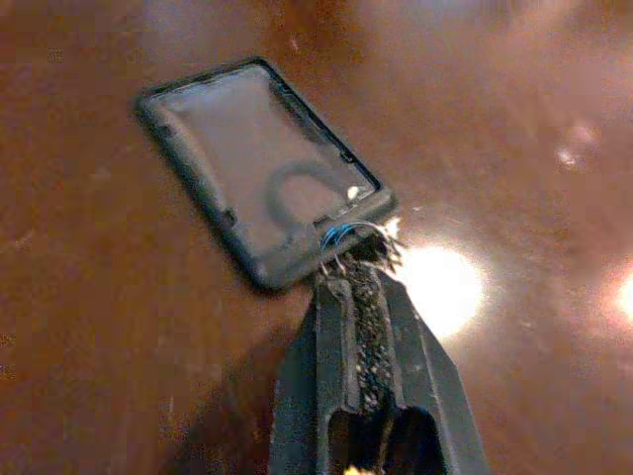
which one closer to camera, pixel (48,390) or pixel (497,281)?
pixel (48,390)
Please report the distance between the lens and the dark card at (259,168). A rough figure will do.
14 cm
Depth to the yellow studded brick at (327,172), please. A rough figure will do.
not visible
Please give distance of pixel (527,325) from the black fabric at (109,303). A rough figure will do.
no black fabric in view
